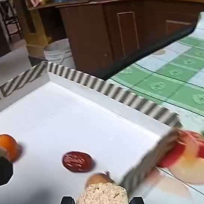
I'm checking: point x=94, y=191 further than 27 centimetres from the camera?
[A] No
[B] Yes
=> [A]
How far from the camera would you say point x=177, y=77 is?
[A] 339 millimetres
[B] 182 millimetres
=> [A]
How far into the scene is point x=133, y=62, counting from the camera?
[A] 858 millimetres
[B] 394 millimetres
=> [B]
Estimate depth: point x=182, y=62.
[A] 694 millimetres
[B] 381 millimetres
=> [B]
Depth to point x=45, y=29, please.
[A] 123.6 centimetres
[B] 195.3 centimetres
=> [B]
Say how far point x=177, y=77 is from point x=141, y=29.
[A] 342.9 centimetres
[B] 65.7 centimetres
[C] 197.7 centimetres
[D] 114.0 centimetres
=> [D]
